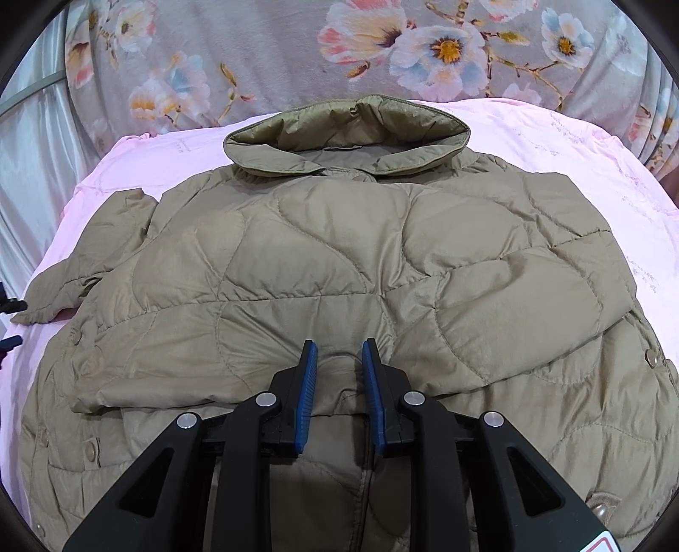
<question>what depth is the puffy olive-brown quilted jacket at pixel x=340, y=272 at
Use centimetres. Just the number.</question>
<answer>13.9</answer>
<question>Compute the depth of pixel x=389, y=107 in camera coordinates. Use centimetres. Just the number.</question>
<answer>23.0</answer>
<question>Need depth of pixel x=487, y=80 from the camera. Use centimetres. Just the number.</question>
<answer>37.8</answer>
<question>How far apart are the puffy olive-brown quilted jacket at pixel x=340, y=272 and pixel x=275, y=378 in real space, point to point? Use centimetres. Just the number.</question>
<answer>6.8</answer>
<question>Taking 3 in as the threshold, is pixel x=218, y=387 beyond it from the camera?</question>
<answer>yes</answer>
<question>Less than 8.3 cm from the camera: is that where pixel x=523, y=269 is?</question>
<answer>no</answer>
